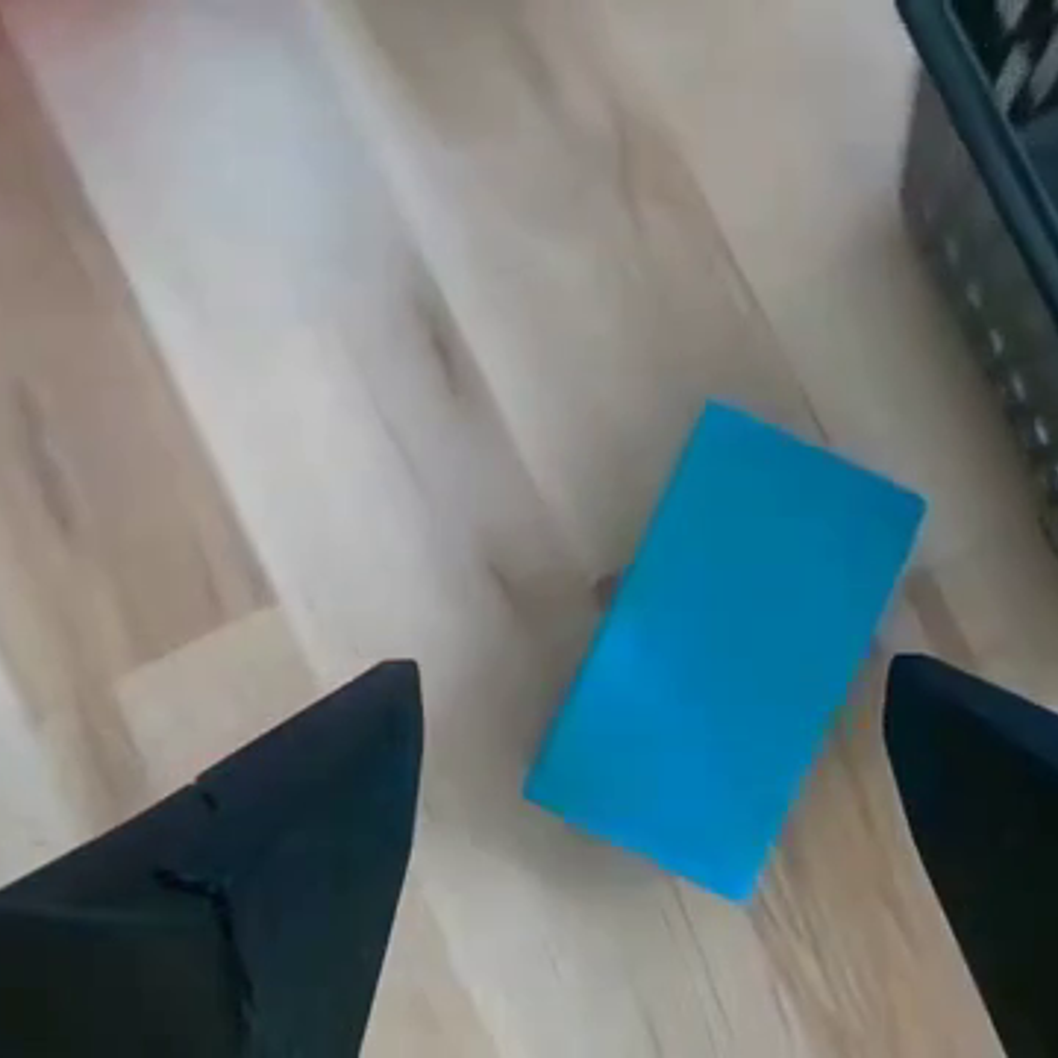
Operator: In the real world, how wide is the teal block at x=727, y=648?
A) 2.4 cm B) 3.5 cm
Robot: B
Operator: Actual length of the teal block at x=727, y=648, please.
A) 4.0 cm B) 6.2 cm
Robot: B
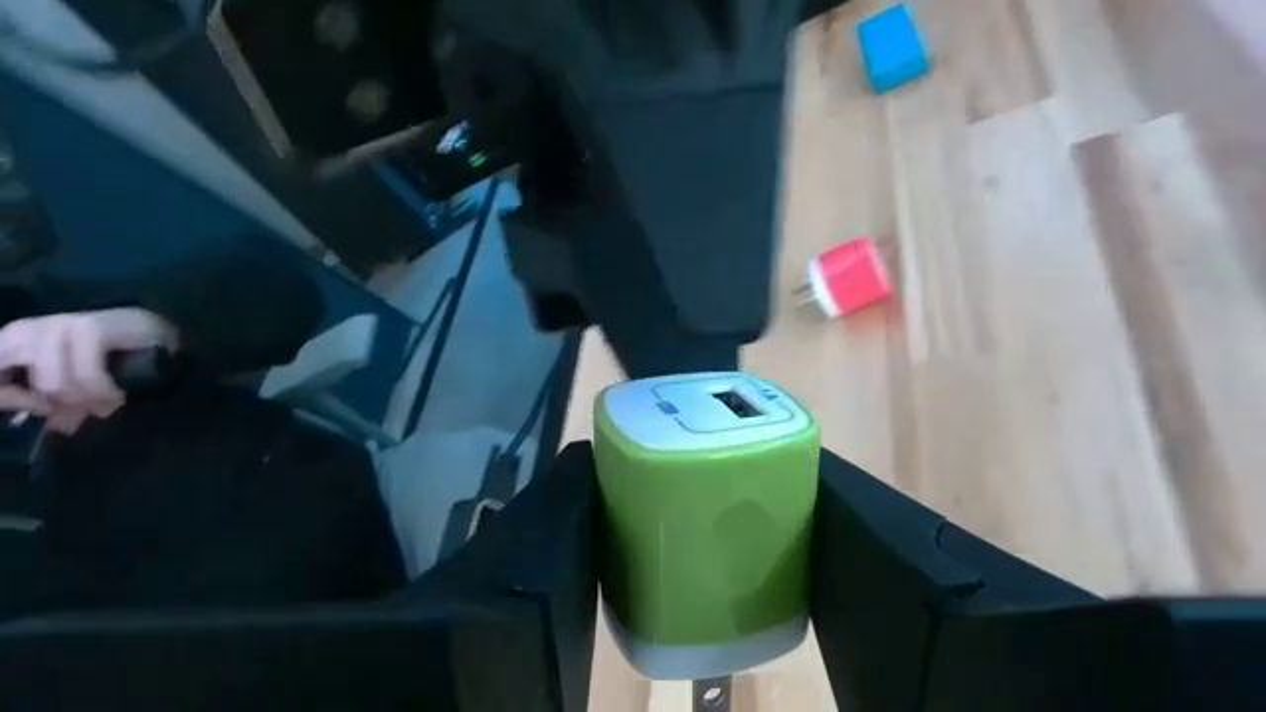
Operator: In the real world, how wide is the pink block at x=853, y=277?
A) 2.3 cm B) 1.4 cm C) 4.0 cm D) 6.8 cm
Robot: C
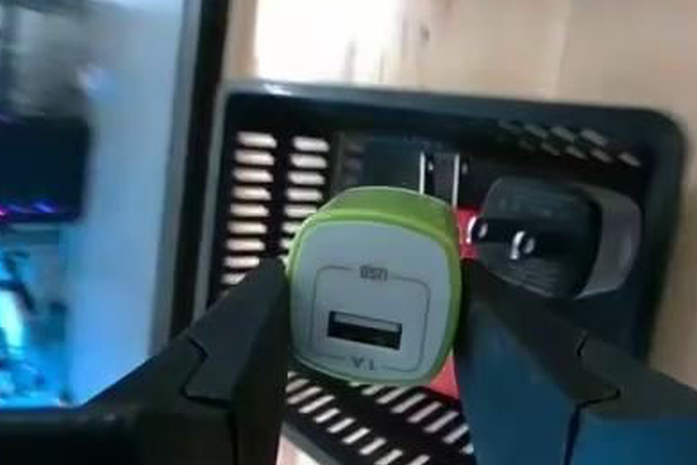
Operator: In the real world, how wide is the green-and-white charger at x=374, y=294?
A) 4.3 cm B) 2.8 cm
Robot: B
